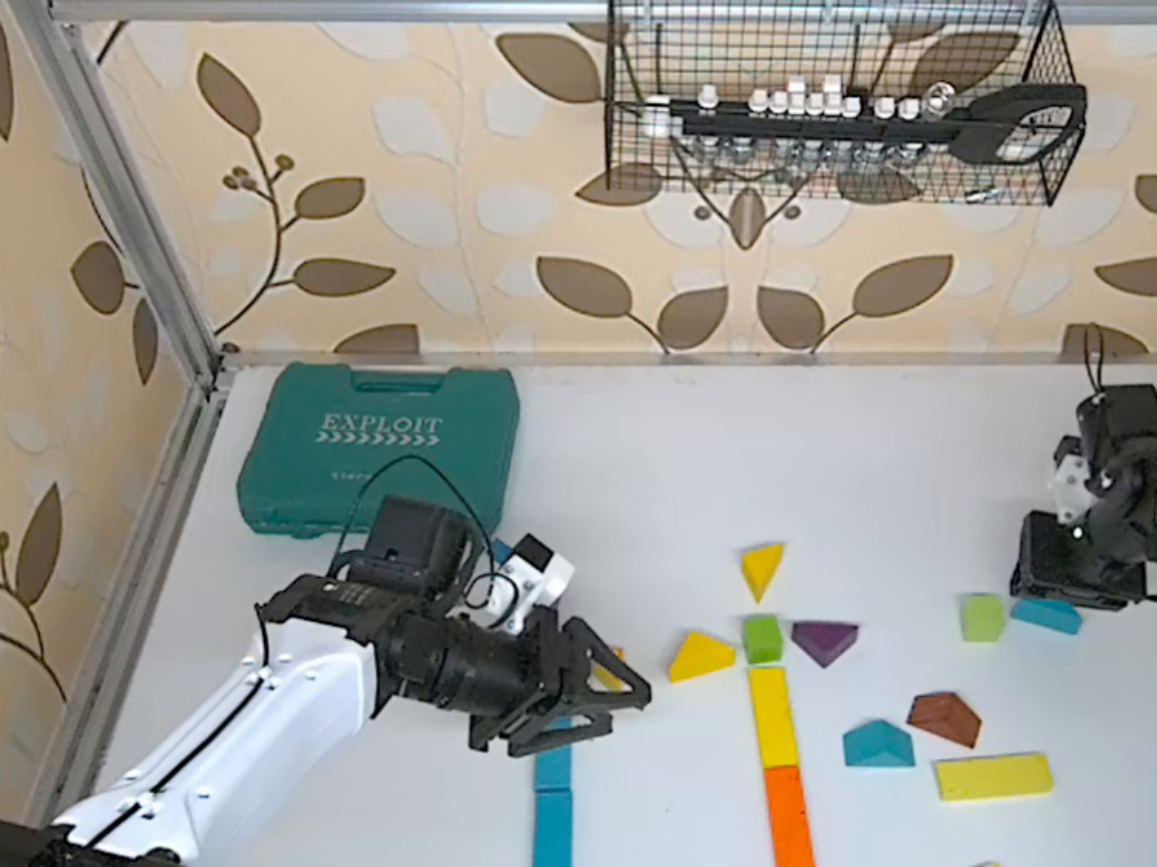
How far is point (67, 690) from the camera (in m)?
1.034
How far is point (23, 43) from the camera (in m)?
0.954
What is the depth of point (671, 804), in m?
0.917
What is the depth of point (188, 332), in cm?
121.7
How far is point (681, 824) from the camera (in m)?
0.906
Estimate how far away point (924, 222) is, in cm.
113.8
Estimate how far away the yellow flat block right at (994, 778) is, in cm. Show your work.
Endpoints: (937, 778), (1051, 778)
Actual size ~ 9.2 cm
Apparent size = 1051 - 937 = 114 px
Focal length ~ 1140 px
Depth = focal length * actual size / apparent size = 1140 * 9.2 / 114 = 92.0 cm
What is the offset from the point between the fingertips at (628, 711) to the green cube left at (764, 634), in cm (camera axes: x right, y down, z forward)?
11.3, -2.7, 19.7
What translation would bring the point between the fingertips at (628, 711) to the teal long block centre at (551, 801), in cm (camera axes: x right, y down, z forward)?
-6.6, 9.3, 10.2
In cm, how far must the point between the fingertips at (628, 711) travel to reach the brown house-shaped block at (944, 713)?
29.0
